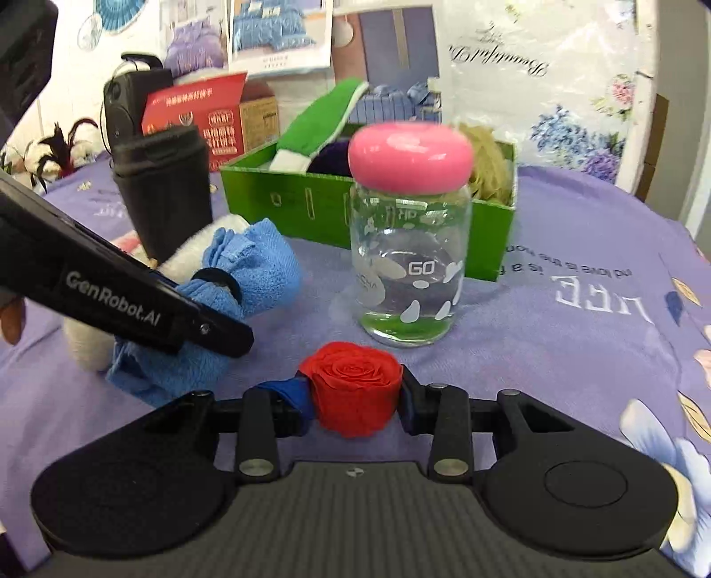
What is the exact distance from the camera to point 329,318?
0.733 ft

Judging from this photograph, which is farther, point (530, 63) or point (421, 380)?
point (530, 63)

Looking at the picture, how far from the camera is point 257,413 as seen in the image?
78 mm

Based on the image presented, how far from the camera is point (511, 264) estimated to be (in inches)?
10.27

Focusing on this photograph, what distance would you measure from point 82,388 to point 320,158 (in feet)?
0.90

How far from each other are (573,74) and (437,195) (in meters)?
0.42

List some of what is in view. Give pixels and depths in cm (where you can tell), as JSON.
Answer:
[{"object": "clear glass jar", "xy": [411, 267]}, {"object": "purple floral bedspread", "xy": [578, 356], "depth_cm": 18.0}, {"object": "red fabric rose", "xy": [353, 391], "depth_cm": 10.7}, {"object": "pink domed lid", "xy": [409, 156], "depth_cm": 13.6}]

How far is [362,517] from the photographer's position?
0.04 meters

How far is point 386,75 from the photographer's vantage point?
0.42 metres

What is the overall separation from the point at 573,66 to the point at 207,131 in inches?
22.17

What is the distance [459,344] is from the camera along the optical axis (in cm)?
19.8

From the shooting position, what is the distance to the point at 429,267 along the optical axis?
0.554 feet

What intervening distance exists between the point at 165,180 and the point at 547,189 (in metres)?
0.45

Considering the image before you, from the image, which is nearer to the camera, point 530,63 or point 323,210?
point 323,210

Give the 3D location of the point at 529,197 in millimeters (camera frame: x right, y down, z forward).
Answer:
(223, -119, 372)

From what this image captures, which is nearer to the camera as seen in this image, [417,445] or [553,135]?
[417,445]

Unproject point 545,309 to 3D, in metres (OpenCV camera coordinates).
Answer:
(0.139, 0.014, 0.215)

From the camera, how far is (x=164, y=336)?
8.3 centimetres
